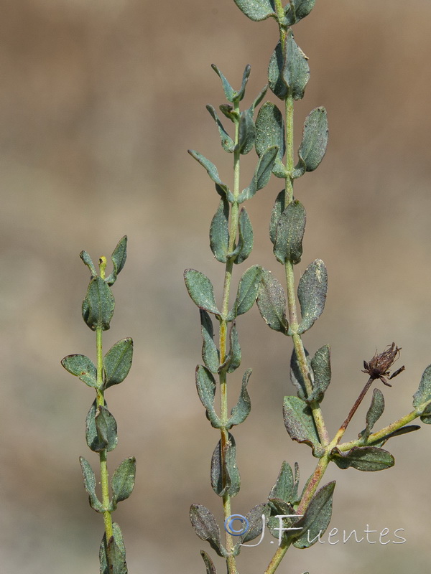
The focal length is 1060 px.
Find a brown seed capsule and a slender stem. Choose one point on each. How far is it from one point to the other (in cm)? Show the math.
Brown seed capsule: at (383, 364), depth: about 14.1 cm
Slender stem: at (102, 403), depth: about 14.2 cm
Gap across the image: about 3.8 cm
Depth gap = 14.2 - 14.1 = 0.1 cm
Total distance = sqrt(gap across the image^2 + depth gap^2) = sqrt(3.8^2 + 0.1^2) = 3.8 cm
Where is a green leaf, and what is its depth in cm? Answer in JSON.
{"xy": [312, 294], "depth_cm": 14.6}
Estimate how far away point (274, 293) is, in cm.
14.5
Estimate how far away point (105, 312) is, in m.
0.14
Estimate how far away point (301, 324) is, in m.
0.14
